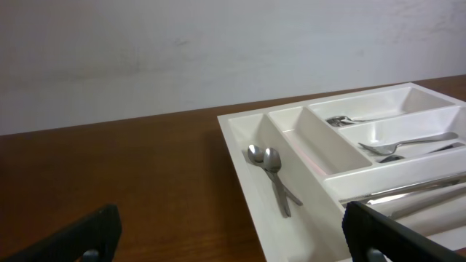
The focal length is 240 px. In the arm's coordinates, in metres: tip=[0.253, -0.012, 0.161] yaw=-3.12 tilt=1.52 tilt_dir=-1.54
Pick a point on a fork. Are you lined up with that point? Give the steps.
Fork: pixel (384, 150)
Where the gripper would land if lowered straight down: below the picture
Error right in the picture ≈ 0.237 m
Error up in the picture ≈ 0.262 m
Picture right, in the arm's axes = (cos(yaw), sin(yaw)) = (cos(-3.12), sin(-3.12)) = (-1.000, -0.022)
Picture up, in the arm's axes = (-sin(yaw), cos(yaw)) = (0.022, -1.000)
Move = error right × picture right + error up × picture up = 0.237 × (-1.000, -0.022) + 0.262 × (0.022, -1.000) = (-0.231, -0.267) m
Goal = tip + move = (0.253, -0.012) + (-0.231, -0.267) = (0.022, -0.279) m
Distance to move = √((-0.231)² + (-0.267)²) = 0.353 m
Lined up (within 0.02 m)? 0.353 ≥ 0.02, so no
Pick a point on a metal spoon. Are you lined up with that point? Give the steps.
Metal spoon: pixel (256, 153)
Where the gripper would land if lowered straight down: below the picture
Error right in the picture ≈ 0.025 m
Error up in the picture ≈ 0.264 m
Picture right, in the arm's axes = (cos(yaw), sin(yaw)) = (cos(-3.12), sin(-3.12)) = (-1.000, -0.022)
Picture up, in the arm's axes = (-sin(yaw), cos(yaw)) = (0.022, -1.000)
Move = error right × picture right + error up × picture up = 0.025 × (-1.000, -0.022) + 0.264 × (0.022, -1.000) = (-0.019, -0.265) m
Goal = tip + move = (0.253, -0.012) + (-0.019, -0.265) = (0.234, -0.277) m
Distance to move = √((-0.019)² + (-0.265)²) = 0.266 m
Lined up (within 0.02 m)? 0.266 ≥ 0.02, so no
